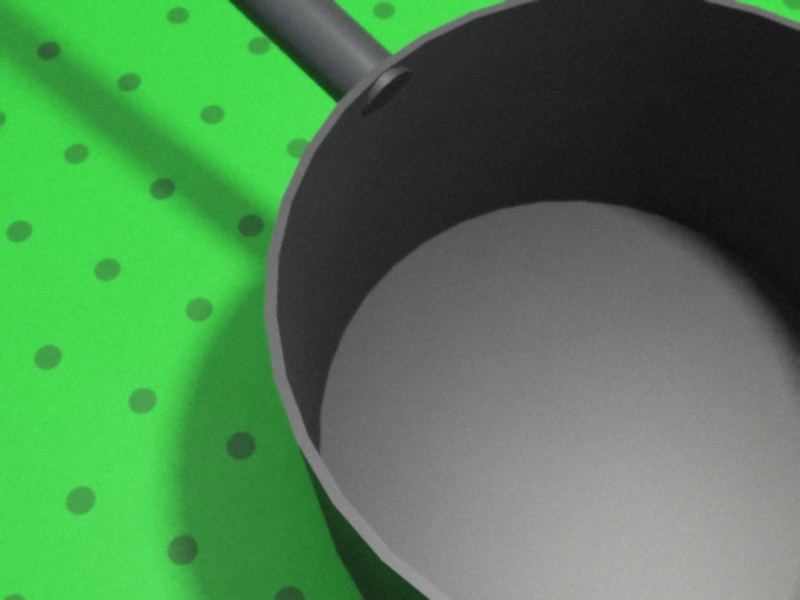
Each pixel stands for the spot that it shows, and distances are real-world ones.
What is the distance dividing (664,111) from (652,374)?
93 mm

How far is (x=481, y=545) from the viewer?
346mm

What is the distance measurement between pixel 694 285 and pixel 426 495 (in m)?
0.13

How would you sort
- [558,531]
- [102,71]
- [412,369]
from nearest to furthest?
1. [558,531]
2. [412,369]
3. [102,71]

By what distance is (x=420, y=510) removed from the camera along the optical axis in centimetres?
35.2

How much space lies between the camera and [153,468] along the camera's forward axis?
1.192 feet

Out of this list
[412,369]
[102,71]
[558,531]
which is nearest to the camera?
[558,531]

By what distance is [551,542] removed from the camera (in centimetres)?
34.7

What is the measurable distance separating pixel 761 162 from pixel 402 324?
13.8 cm

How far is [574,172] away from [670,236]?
1.82 inches

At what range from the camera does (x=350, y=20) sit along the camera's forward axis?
30.5cm

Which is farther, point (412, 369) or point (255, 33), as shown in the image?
point (255, 33)

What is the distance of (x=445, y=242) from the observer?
0.40m

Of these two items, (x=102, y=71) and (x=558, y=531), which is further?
(x=102, y=71)

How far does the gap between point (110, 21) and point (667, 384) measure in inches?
11.13

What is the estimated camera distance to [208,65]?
0.45 metres

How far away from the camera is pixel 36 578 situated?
346 millimetres

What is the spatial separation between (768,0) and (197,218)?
0.878 feet

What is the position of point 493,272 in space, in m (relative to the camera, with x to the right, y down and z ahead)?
(0.035, -0.010, 0.394)

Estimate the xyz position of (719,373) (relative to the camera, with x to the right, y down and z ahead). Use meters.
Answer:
(0.115, 0.026, 0.374)

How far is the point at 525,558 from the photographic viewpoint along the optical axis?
344 millimetres

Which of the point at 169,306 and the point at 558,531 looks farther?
the point at 169,306

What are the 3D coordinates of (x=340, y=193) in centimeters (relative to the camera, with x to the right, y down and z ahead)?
(-1.8, -3.2, 31.7)
